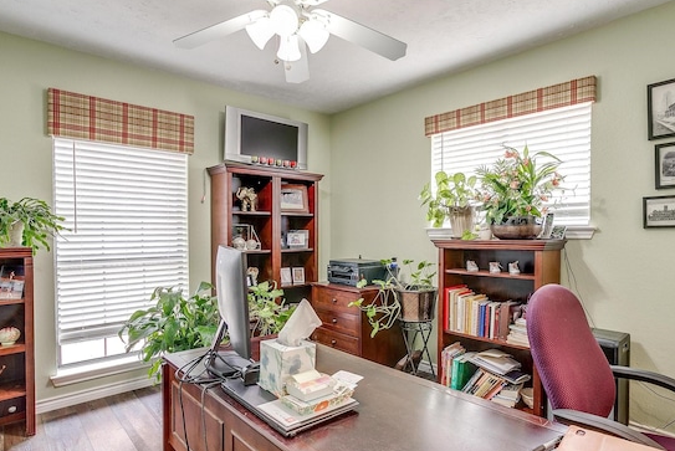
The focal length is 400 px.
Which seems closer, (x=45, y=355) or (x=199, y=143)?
(x=45, y=355)

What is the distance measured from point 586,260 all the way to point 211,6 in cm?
279

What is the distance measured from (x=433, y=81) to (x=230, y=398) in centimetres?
306

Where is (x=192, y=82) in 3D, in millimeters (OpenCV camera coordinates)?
(-1261, -1242, 3542)

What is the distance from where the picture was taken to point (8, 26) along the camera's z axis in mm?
2652

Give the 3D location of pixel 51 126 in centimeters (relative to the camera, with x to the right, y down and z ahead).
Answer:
(-198, -69, 285)

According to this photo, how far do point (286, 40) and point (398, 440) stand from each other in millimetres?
1731

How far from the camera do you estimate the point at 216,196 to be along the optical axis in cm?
359

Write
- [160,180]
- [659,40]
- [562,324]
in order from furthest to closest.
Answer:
[160,180] > [659,40] > [562,324]

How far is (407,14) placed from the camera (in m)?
2.41

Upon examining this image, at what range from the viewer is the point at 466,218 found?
2930 mm

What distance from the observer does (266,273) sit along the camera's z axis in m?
3.85

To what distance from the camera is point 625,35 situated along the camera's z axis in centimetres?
242

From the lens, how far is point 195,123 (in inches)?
141

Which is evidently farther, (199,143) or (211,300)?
(199,143)

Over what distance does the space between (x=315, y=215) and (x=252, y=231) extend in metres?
0.65

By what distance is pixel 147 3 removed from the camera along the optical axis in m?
2.32

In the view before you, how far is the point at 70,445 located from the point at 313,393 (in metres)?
2.16

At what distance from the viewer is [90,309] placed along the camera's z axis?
306cm

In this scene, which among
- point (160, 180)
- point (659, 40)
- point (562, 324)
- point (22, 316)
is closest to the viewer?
point (562, 324)

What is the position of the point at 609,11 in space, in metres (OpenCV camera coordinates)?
(1.62, -1.27, 2.34)

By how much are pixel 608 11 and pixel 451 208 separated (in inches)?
59.0

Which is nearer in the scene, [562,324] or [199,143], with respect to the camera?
[562,324]
